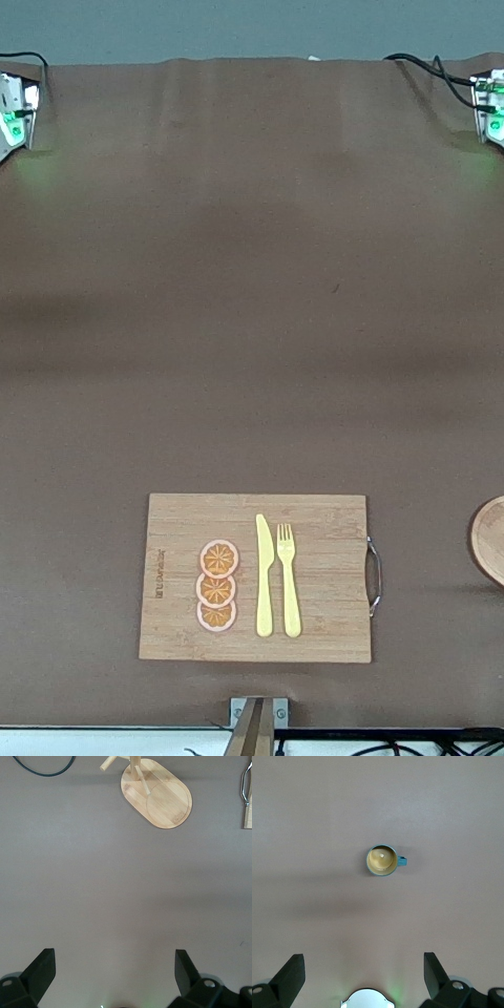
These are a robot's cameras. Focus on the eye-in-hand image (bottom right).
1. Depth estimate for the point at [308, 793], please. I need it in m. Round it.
0.57 m
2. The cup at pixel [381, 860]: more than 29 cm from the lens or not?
yep
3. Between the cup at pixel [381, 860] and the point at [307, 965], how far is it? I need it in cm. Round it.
44 cm
